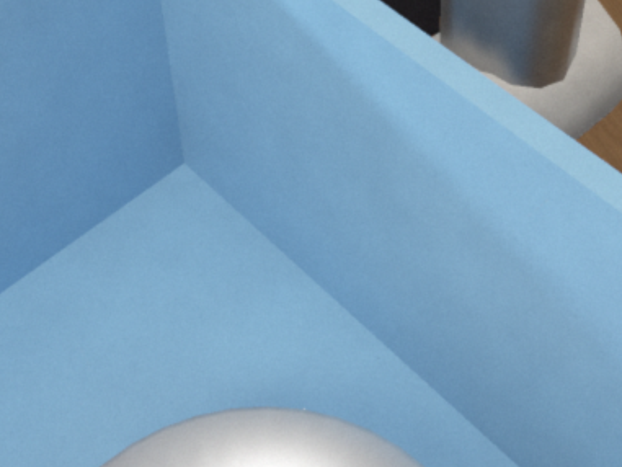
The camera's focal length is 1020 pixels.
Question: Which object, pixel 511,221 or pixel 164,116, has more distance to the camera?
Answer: Pixel 164,116.

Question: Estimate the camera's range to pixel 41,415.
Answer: 527mm.

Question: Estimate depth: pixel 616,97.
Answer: 501mm.

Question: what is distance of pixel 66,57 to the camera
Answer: 484mm.

